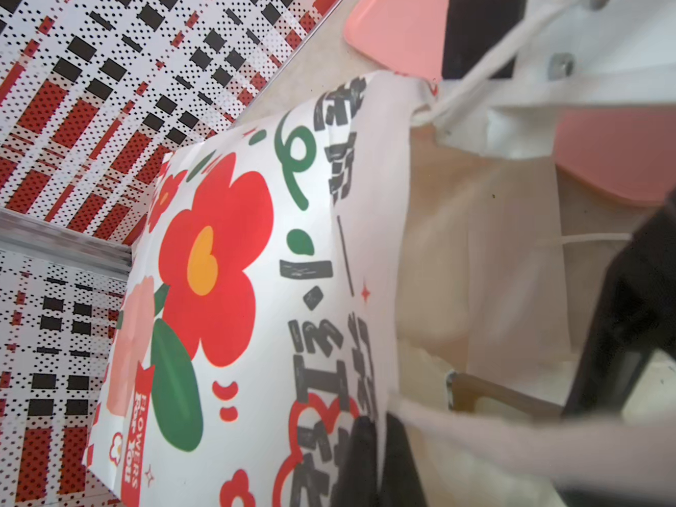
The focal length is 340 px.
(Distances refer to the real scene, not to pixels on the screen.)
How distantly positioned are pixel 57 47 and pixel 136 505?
475 millimetres

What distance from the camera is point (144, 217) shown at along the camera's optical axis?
611 millimetres

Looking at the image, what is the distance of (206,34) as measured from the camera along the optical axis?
18.79 inches

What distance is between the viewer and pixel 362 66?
1.230 feet

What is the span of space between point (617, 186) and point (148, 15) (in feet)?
1.727

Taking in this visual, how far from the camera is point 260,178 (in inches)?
6.52

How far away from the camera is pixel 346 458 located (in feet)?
0.266

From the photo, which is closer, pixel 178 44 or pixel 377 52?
pixel 377 52

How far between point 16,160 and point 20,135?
0.035 metres

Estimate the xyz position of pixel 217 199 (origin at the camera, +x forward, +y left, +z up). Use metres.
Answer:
(0.185, 0.061, 0.027)

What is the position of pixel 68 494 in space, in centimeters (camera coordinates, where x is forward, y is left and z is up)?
(40.3, 27.8, -23.4)

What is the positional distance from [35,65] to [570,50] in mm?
561

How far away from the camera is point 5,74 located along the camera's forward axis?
0.429m

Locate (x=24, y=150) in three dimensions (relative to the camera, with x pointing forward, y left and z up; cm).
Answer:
(48.5, 39.7, 12.5)

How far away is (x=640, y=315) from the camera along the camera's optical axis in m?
0.062

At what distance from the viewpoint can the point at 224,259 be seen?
0.169 m

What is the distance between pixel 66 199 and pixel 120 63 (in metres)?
0.208

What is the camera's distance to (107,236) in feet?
1.986

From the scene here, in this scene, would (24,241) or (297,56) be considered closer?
(297,56)

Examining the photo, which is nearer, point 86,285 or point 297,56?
point 297,56

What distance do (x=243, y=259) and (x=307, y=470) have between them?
0.275 ft

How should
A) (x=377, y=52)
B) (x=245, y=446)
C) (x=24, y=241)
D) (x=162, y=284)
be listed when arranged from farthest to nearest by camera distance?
(x=24, y=241) > (x=377, y=52) > (x=162, y=284) > (x=245, y=446)

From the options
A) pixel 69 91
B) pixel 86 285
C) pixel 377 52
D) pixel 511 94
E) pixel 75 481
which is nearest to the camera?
pixel 511 94
